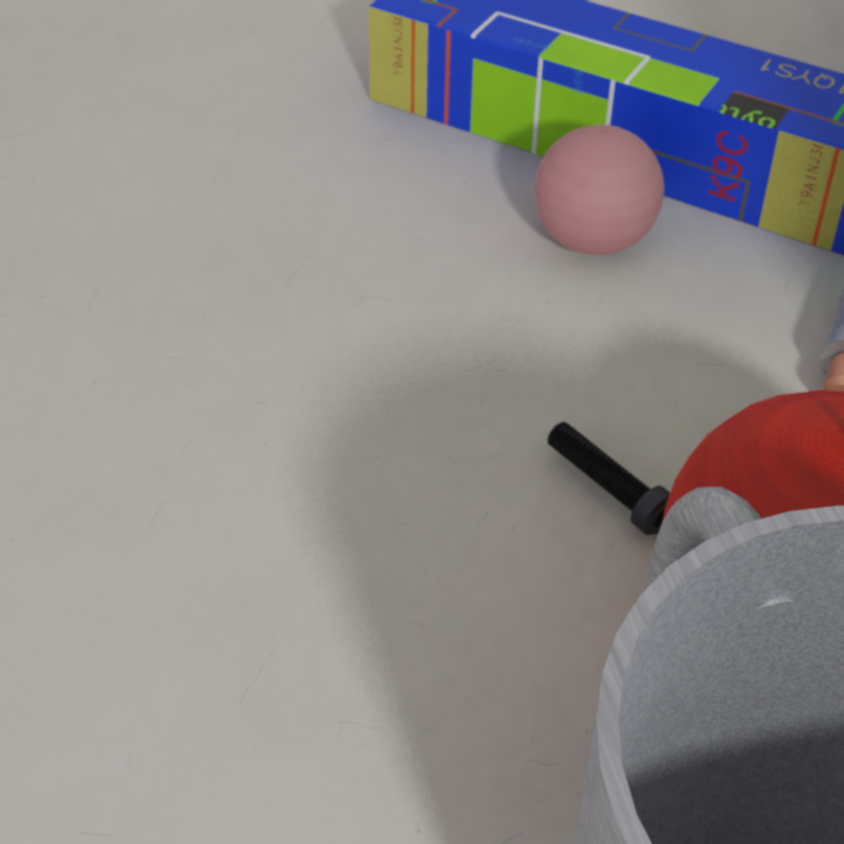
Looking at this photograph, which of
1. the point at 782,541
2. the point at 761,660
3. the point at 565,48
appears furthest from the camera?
the point at 565,48

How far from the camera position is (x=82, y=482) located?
390 mm

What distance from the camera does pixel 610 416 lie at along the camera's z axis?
41.0 cm

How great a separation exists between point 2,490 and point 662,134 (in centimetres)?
23.2

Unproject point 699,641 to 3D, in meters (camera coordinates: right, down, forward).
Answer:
(0.045, 0.036, 0.240)

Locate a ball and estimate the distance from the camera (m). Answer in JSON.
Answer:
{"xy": [598, 190], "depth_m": 0.434}

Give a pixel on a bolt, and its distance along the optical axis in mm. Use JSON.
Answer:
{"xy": [612, 478], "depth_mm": 382}

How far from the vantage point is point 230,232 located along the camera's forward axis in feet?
1.54

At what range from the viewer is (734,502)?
254 mm

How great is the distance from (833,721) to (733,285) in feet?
0.69

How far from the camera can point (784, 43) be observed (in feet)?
1.83

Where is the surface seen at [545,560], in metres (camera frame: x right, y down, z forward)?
(0.031, 0.035, 0.372)

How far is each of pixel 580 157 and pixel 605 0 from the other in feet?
0.56

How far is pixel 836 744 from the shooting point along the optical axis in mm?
272

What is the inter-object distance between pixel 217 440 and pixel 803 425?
163mm

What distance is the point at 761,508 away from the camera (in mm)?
305

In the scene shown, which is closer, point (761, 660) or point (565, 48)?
point (761, 660)

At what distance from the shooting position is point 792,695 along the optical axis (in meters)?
0.26

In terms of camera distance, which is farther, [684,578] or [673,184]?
[673,184]
